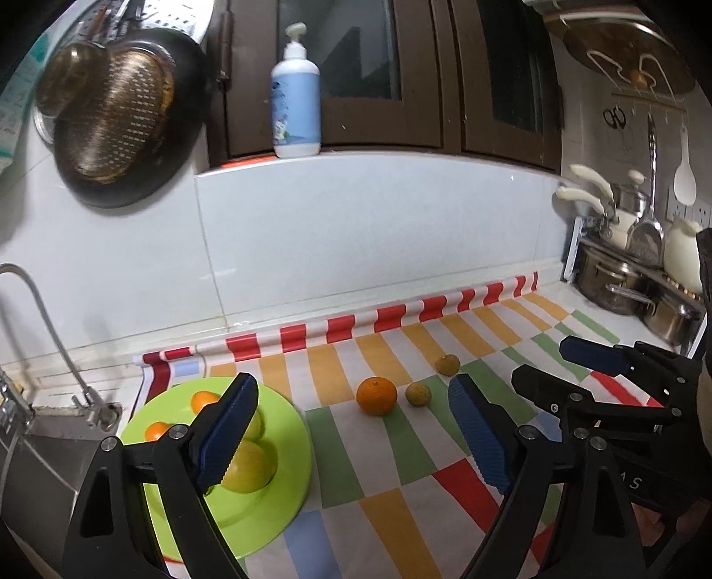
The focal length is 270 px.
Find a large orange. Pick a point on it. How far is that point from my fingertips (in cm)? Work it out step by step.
Where the fingertips would meet: at (352, 374), depth ≈ 13.1 cm
Large orange: at (377, 394), depth ≈ 26.0 cm
Ahead = object depth − fingertip depth = 26.0 − 13.1 = 12.9 cm
Right of the fingertips ≈ 2.4 cm
Down from the fingertips ≈ 5.6 cm
Distance = √(ahead² + right² + down²) = √(12.9² + 2.4² + 5.6²) = 14.3 cm
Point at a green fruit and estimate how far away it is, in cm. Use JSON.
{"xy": [250, 469], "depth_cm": 17.4}
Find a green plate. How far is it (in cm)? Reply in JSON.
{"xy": [250, 519], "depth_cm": 15.5}
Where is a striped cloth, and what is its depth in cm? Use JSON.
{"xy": [399, 499], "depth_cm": 18.3}
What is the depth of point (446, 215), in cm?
37.5
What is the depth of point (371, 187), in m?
0.323
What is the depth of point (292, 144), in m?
0.279
